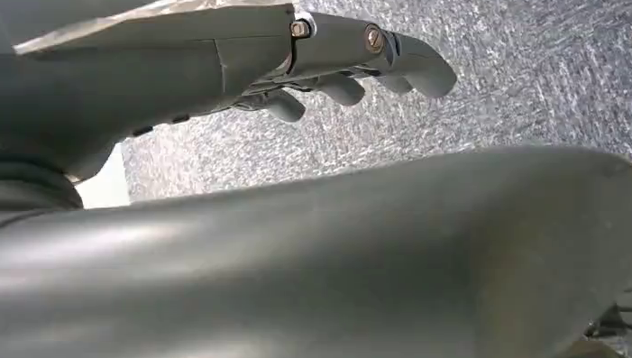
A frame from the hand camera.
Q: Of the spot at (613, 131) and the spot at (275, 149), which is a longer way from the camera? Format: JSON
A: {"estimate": "spot at (275, 149)"}
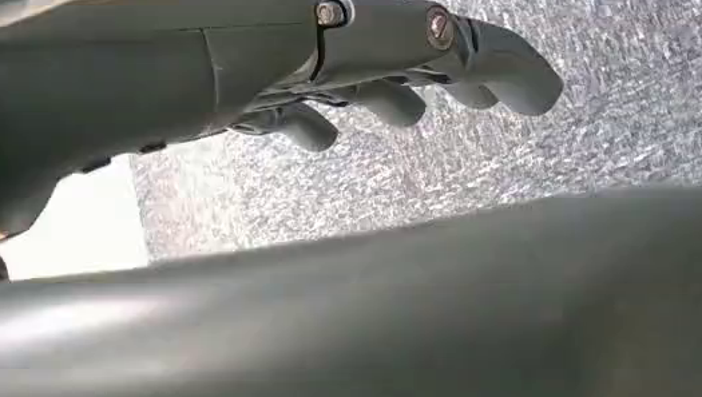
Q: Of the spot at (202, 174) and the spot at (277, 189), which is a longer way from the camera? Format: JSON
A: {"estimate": "spot at (202, 174)"}
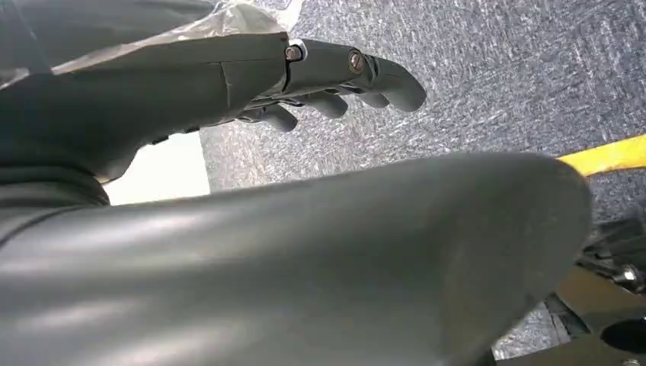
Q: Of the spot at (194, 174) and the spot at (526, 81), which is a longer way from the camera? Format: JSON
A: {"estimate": "spot at (194, 174)"}
